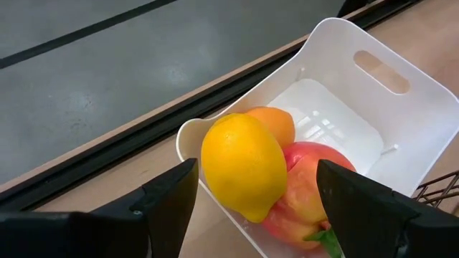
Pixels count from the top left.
[request] Describe the move, relative to the hand, that would put the fingertips at the white tray at (401, 107).
[reply] 6.0 inches to the right, 0.1 inches up, 4.7 inches forward
[request] Please estimate how far the lemon at (242, 166) lies ahead of the gripper tips along its pointing axis.
[reply] about 0.8 inches
